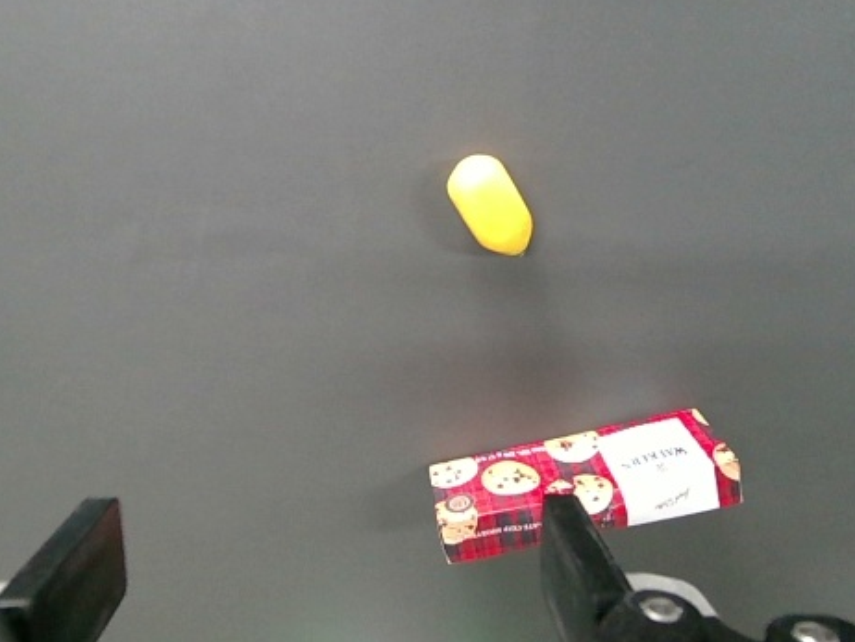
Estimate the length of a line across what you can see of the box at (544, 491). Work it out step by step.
True size ≈ 25.1 cm
Edge pixels: (434, 515), (731, 452)
Apparent size = √((731 - 434)² + (515 - 452)²) = 304 px
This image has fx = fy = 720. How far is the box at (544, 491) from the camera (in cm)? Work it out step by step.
Depth = focal length × true size / apparent size = 720 × 25.1 / 304 = 59.4 cm
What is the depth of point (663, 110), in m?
0.565
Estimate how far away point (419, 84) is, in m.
0.559
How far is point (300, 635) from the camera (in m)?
0.674
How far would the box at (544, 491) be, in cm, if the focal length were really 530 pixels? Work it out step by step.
Depth = focal length × true size / apparent size = 530 × 25.1 / 304 = 43.8 cm
